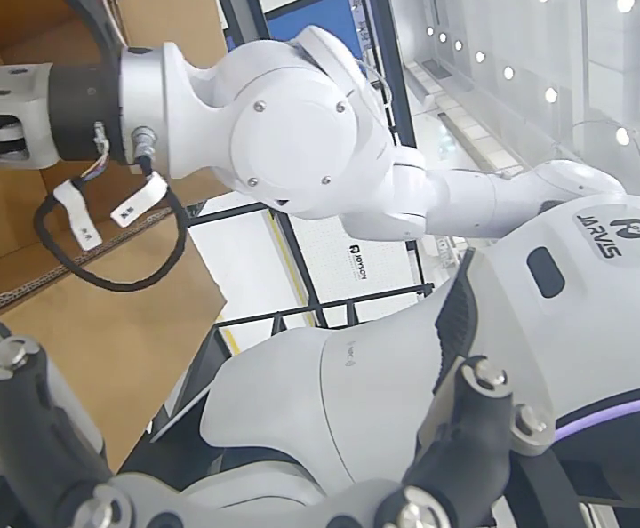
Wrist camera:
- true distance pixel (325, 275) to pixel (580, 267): 3482 mm.
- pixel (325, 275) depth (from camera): 3874 mm.
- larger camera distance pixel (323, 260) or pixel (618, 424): Pixel (323, 260).
